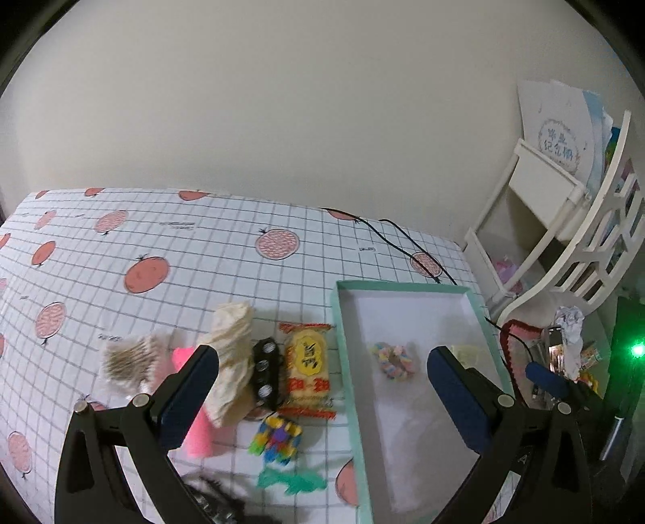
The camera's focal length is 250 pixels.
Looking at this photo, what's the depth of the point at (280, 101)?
About 34.3 centimeters from the camera.
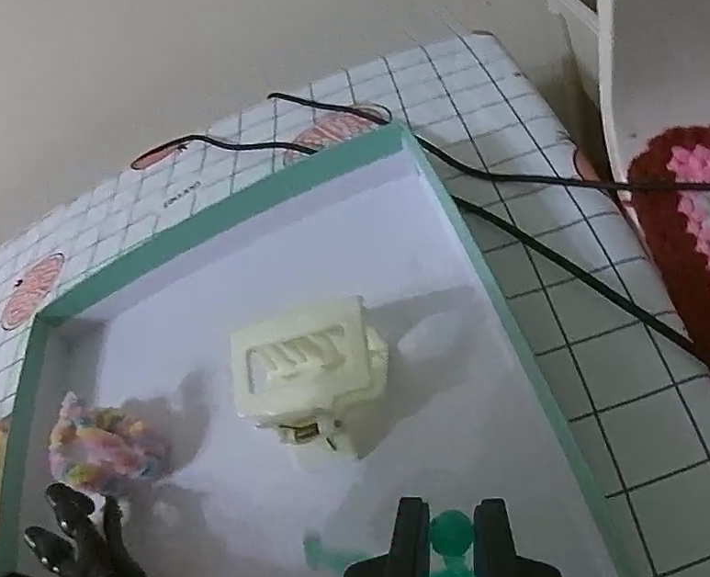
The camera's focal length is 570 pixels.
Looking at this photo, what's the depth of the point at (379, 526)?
About 16.4 centimeters from the camera.
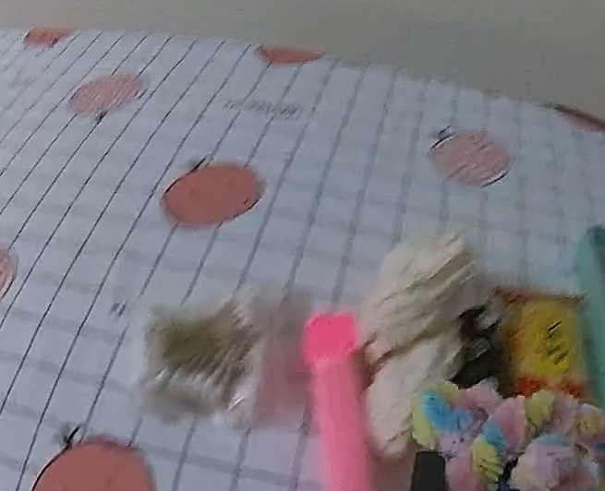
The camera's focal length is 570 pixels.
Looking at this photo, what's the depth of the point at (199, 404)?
About 27.1 centimeters from the camera.
